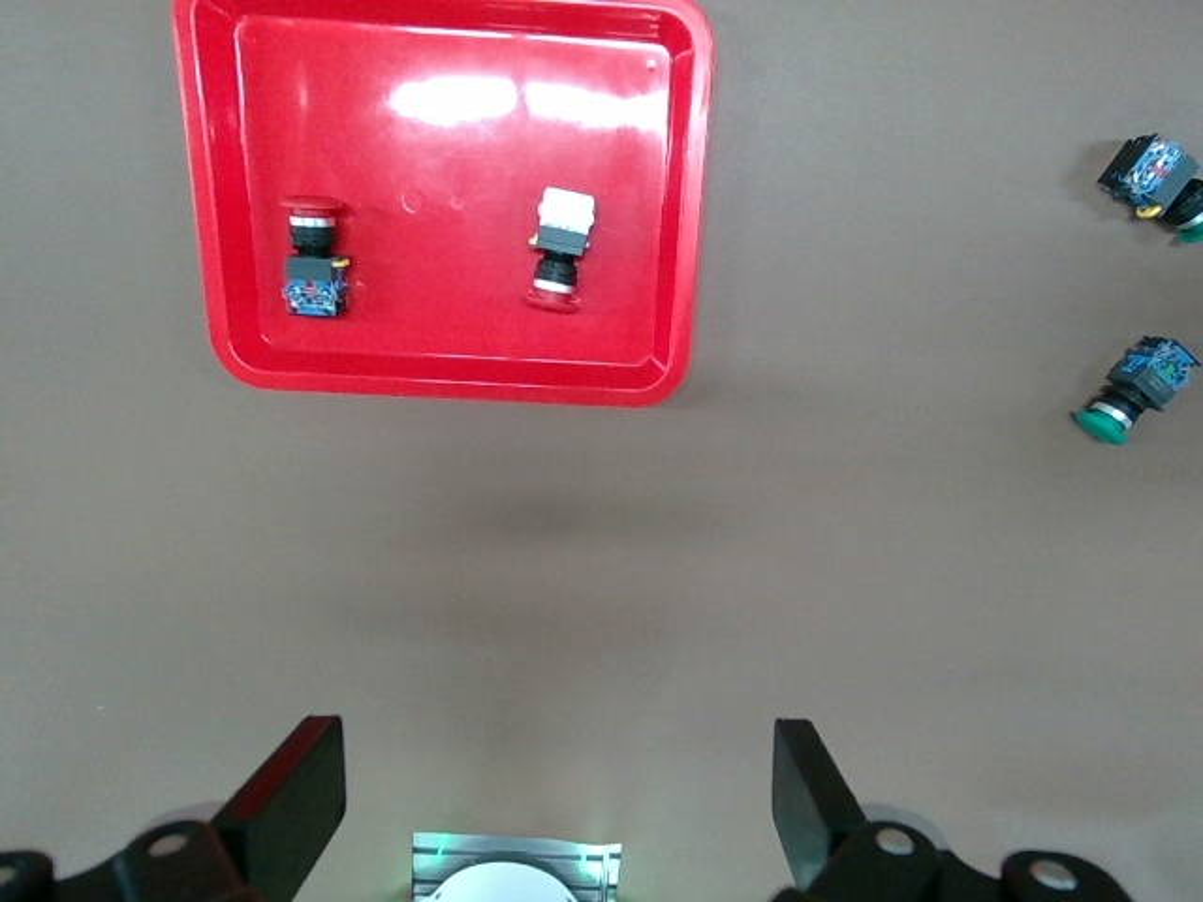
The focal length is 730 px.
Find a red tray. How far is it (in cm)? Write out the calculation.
Pixel: (433, 113)
Endpoints: (196, 202), (700, 202)
Apparent span = 700 − 196 = 504 px
True span ≈ 33.1 cm
Distance = focal length × true span ÷ apparent span = 730 × 33.1 ÷ 504 = 47.9 cm
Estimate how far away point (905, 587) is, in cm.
60.0
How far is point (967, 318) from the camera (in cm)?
53.3
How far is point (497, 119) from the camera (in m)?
0.487
